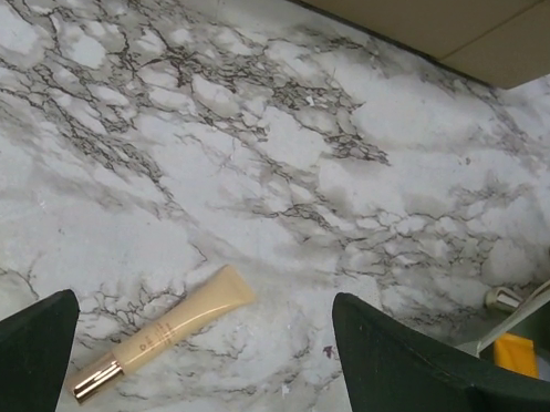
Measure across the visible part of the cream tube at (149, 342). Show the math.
True size ≈ 12.6 cm
Opposite edges: (73, 394), (243, 280)
Apparent size = √((243 − 73)² + (394 − 280)²) = 205 px
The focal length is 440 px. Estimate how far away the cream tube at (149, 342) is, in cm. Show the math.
Distance from the camera = focal length × true size / apparent size = 440 × 12.6 / 205 = 27.0 cm
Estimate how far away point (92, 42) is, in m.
0.28
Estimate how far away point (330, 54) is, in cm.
36.3
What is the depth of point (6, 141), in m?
0.25
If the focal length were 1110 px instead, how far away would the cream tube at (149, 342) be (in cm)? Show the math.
Distance from the camera = focal length × true size / apparent size = 1110 × 12.6 / 205 = 68.2 cm
